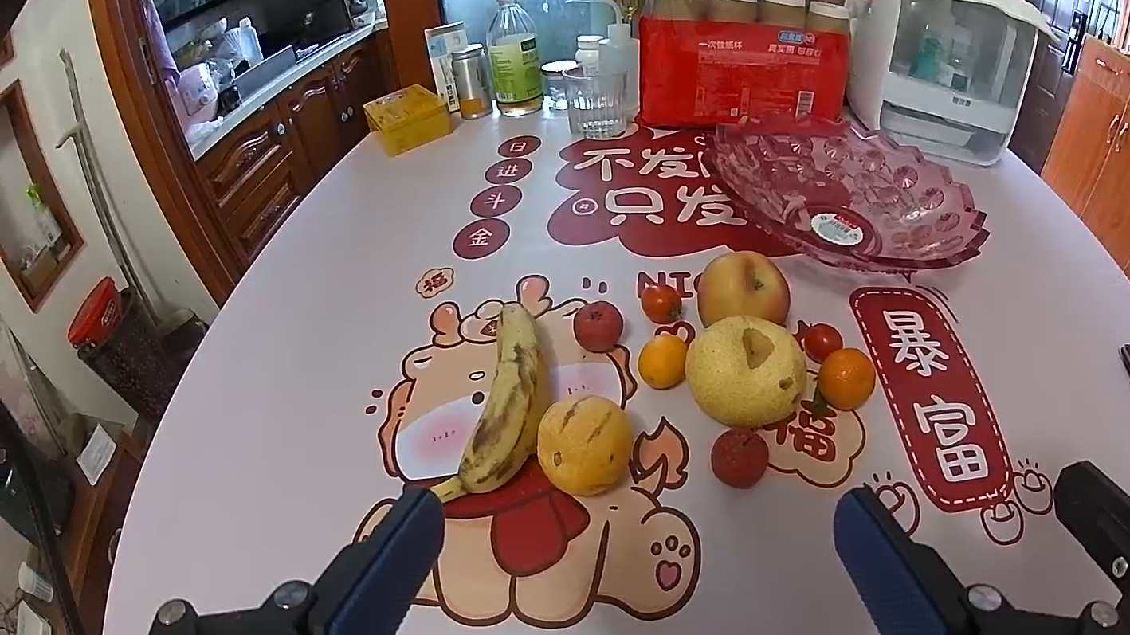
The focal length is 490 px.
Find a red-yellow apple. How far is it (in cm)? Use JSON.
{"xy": [741, 282], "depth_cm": 31.2}
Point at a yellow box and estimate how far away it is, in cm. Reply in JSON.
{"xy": [409, 116], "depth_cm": 57.4}
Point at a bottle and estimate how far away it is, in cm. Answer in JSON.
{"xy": [511, 34], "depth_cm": 56.4}
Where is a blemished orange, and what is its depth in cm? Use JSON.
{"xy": [847, 379], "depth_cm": 29.3}
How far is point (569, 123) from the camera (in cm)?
62.0
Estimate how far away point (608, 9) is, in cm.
59.8
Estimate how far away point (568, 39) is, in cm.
65.6
